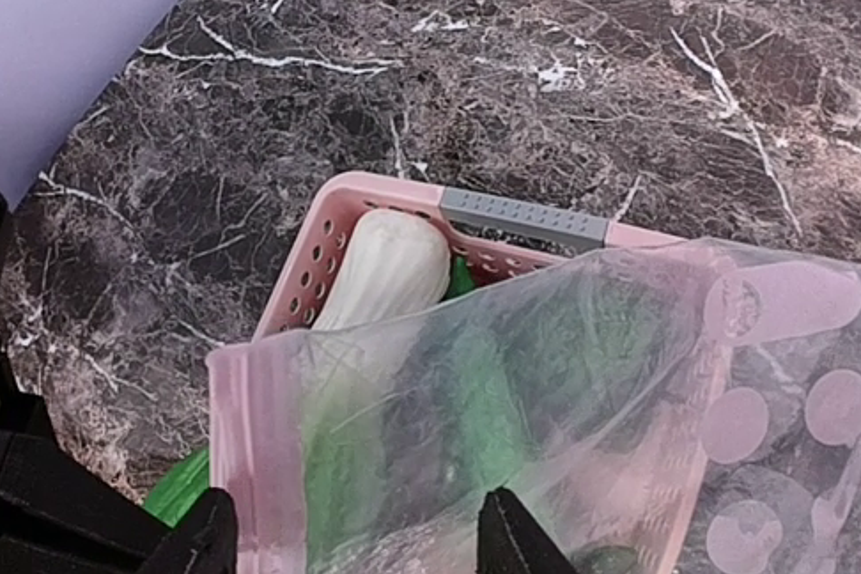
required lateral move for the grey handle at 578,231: right
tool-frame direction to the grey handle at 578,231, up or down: down
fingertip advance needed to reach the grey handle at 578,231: 164 mm
